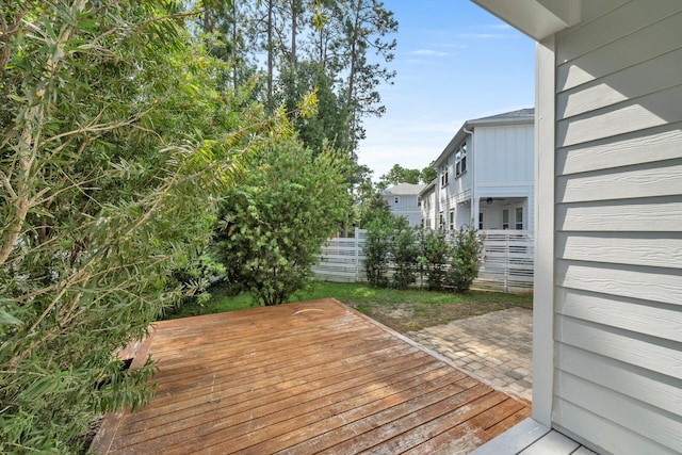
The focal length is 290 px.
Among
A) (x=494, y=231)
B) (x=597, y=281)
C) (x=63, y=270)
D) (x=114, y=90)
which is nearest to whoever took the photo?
(x=63, y=270)

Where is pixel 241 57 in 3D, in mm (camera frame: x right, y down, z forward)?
(-3528, -6037, 10359)

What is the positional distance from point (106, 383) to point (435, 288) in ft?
20.5

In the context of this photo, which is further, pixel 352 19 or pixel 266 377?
pixel 352 19

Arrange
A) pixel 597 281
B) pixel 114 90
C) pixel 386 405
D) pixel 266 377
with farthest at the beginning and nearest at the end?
pixel 266 377
pixel 386 405
pixel 597 281
pixel 114 90

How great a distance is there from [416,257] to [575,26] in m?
5.52

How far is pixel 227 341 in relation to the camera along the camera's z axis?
2.91 meters

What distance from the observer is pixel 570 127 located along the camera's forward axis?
1.53 meters

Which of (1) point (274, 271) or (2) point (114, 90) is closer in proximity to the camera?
(2) point (114, 90)

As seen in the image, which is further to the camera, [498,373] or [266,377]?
[498,373]

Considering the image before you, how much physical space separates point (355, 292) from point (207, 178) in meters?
5.68

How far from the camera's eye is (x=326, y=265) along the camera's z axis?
7.64 metres

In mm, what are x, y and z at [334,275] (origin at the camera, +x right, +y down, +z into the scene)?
(-180, 1244, 7590)

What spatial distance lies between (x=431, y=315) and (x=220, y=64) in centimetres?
461

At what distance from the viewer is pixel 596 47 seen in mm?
1396

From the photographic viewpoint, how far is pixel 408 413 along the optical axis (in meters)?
1.83

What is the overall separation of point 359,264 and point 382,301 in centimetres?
178

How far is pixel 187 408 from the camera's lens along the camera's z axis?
1.87 metres

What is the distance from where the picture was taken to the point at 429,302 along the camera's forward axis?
224 inches

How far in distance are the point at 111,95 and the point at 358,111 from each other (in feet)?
43.8

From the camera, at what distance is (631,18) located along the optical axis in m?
1.27

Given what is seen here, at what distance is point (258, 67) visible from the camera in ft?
35.8

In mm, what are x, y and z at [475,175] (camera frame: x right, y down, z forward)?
(3992, -1546, 8664)
